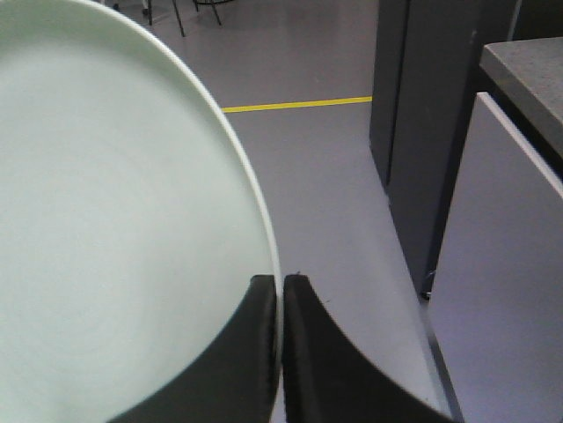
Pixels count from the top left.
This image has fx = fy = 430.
Input: Do you think the plate at (x=115, y=221) or the surface at (x=238, y=63) is closer to the camera?
Output: The plate at (x=115, y=221).
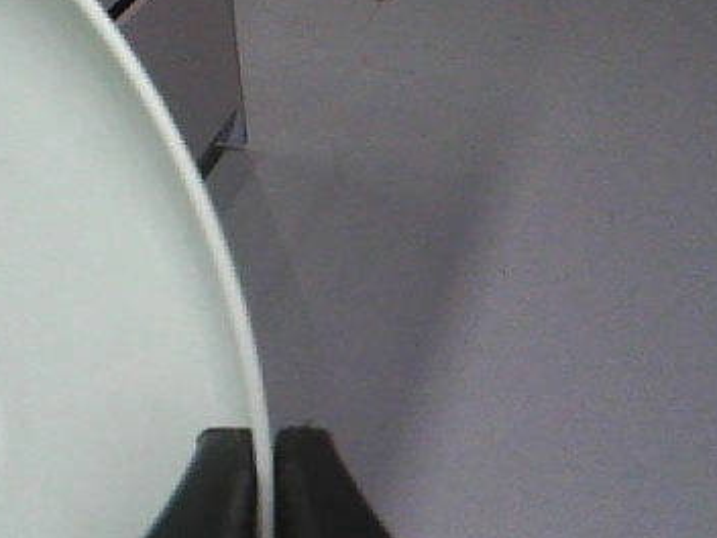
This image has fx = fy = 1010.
Input: Do you think the surface at (x=367, y=394) or the surface at (x=249, y=170) is closer to the camera?
Output: The surface at (x=367, y=394).
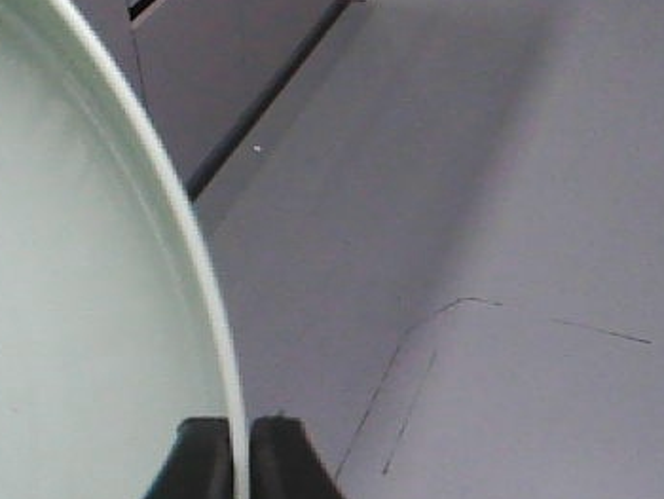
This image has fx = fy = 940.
Input: Do you think the surface at (x=645, y=272) or the surface at (x=21, y=405) is closer to the camera?
Output: The surface at (x=21, y=405).
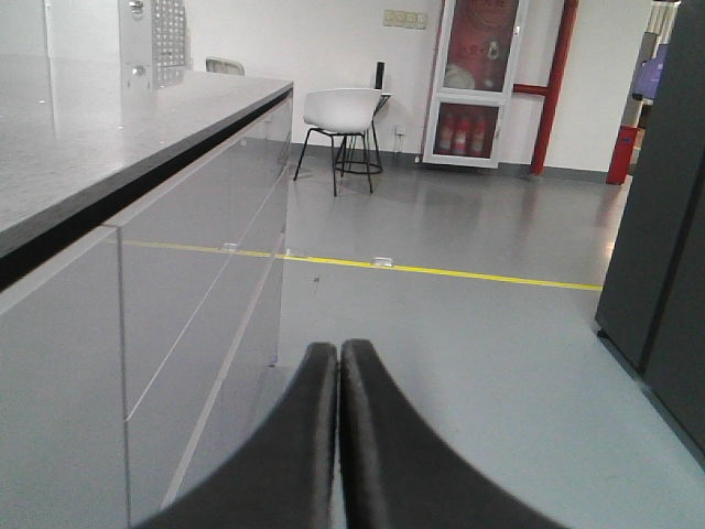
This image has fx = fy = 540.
Input: Do you think the surface at (x=561, y=251) or the surface at (x=378, y=272) is closer to the camera?
Output: The surface at (x=378, y=272).
